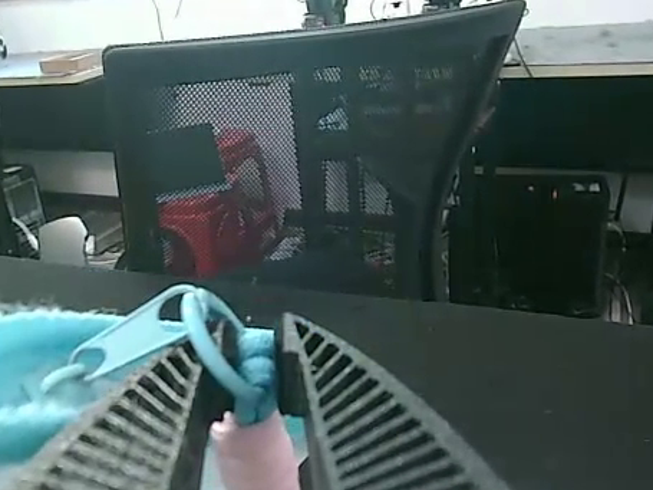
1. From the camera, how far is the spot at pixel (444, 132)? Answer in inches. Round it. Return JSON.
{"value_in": 26}
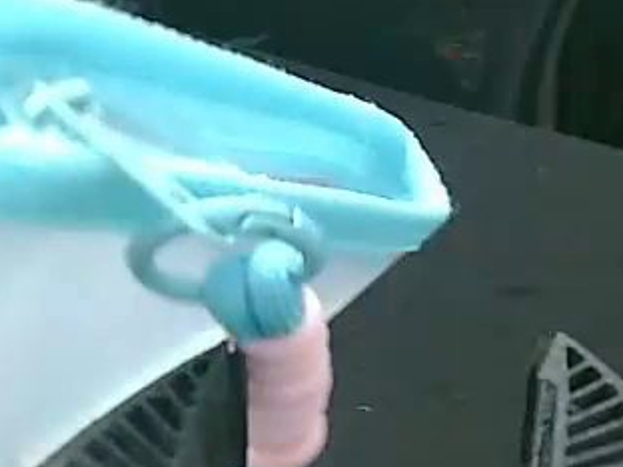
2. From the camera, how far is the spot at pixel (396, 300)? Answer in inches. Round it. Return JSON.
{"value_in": 14}
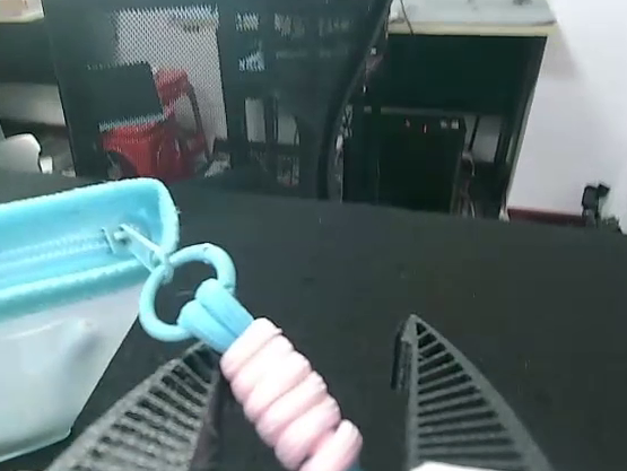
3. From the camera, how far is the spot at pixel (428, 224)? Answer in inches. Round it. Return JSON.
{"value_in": 16}
